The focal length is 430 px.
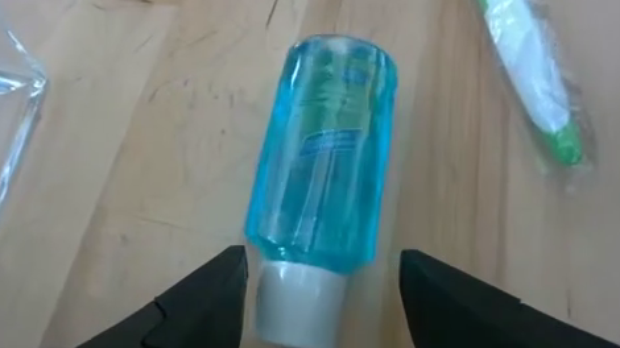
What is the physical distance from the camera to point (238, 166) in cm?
13.3

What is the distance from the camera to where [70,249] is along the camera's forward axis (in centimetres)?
12.1

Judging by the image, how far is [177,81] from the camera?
0.475 ft

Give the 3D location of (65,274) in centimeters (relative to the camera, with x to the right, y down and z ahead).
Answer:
(-7.1, 2.9, 11.8)

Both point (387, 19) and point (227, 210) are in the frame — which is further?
point (387, 19)

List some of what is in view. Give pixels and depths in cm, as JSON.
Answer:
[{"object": "wrapped green toothbrush", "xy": [525, 69], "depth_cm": 14.1}, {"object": "white cap", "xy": [294, 306], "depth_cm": 10.5}, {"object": "blue mouthwash bottle", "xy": [319, 148], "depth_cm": 11.4}]

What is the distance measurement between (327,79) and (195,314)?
0.08 m

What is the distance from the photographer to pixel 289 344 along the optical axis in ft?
0.34

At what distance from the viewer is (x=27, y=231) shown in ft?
0.40

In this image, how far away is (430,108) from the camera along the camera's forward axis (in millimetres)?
145

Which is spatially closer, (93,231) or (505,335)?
(505,335)

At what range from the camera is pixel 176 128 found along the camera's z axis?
0.14 meters

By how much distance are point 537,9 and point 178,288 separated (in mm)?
142

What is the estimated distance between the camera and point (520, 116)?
14.4cm

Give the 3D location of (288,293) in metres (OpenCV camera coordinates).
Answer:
(-0.006, 0.030, 0.106)

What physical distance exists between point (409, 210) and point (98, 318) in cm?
9.5

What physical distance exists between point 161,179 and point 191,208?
14 mm

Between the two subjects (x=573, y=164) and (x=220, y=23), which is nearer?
(x=573, y=164)
